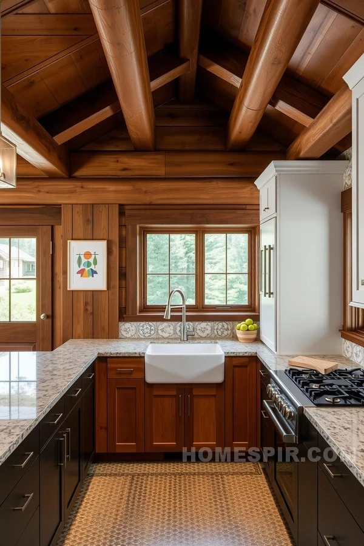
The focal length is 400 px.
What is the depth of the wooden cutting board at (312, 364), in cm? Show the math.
Opposite edges: (289, 359), (335, 369)
True size ≈ 29.4 cm
Size in pixels = √((335 − 289)² + (369 − 359)²) = 47 px
Depth = focal length × true size ÷ size in pixels = 400 × 29.4 ÷ 47 = 250.2 cm
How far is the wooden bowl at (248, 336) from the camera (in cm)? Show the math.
Opposite edges: (236, 334), (257, 334)
True size ≈ 18.2 cm
Size in pixels = 257 − 236 = 21 px
Depth = focal length × true size ÷ size in pixels = 400 × 18.2 ÷ 21 = 346.7 cm
